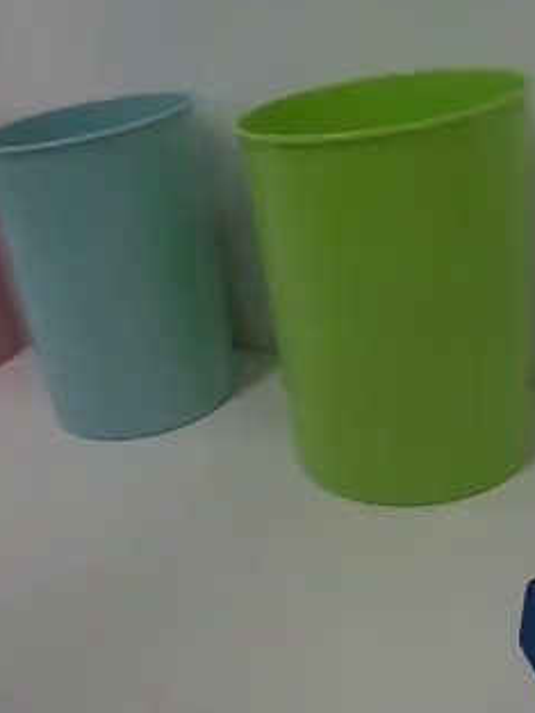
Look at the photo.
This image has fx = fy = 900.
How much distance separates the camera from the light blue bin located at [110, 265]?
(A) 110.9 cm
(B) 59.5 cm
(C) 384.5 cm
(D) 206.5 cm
B
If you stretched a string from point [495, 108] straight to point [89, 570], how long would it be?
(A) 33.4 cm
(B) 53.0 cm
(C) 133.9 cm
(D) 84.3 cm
A
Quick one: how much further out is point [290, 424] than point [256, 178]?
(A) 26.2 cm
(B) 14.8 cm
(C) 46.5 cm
B
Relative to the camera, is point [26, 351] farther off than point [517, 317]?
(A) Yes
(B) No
A
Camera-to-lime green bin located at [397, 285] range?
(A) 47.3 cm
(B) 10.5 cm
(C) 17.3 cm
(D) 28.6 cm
A
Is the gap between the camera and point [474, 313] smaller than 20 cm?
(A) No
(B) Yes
A
